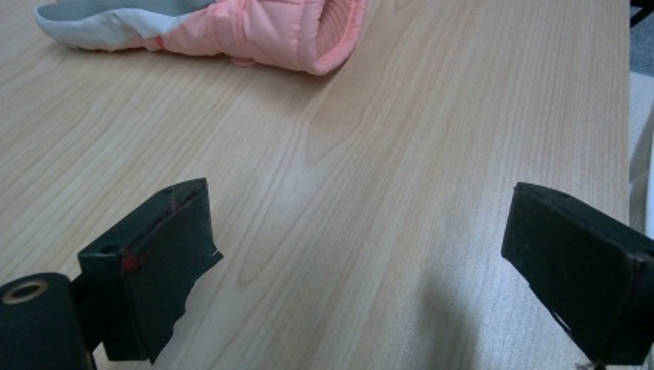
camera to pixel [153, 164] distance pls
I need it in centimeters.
15.8 centimeters.
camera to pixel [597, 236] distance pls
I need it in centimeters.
6.5 centimeters.
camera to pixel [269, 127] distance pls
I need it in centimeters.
16.5 centimeters.
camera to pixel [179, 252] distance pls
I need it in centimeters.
7.9 centimeters.
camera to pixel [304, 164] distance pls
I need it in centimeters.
15.2 centimeters.
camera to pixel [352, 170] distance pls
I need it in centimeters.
14.8 centimeters.
